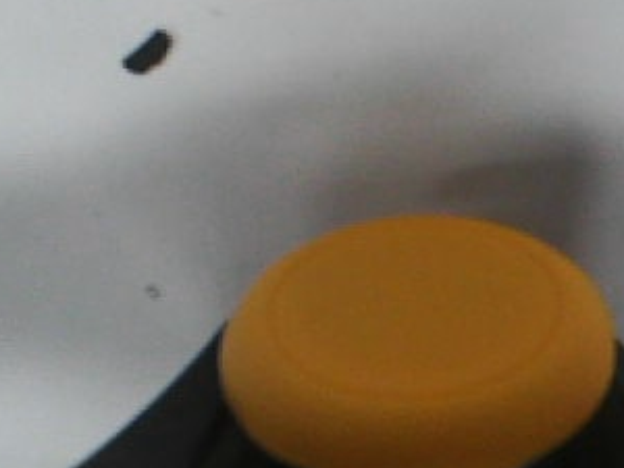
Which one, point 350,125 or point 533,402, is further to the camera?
point 350,125

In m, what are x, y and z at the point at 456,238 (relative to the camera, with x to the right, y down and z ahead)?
(0.015, 0.000, 0.109)

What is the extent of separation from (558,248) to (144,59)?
5.3 centimetres

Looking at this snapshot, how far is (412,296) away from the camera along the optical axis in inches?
4.05

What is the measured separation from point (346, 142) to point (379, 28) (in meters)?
0.014

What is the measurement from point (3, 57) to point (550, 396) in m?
0.067

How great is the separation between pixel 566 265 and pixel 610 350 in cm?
1.1

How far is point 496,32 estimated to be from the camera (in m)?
0.110

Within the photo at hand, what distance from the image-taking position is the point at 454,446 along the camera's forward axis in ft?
0.298

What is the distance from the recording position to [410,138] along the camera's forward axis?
116 millimetres

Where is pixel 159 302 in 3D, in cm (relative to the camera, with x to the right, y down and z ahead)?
(-1.8, 0.8, 12.7)

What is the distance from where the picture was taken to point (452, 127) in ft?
0.378

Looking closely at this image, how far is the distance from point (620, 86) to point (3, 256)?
0.074m

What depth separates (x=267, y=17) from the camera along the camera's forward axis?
0.360ft

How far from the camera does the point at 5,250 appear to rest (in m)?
0.124

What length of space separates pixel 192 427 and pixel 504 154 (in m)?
0.047

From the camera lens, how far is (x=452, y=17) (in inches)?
4.29

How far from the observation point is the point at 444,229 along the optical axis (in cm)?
11.0

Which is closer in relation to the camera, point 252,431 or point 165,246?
point 252,431

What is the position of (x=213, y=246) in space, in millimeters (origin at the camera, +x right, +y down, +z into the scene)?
(-12, 1, 123)
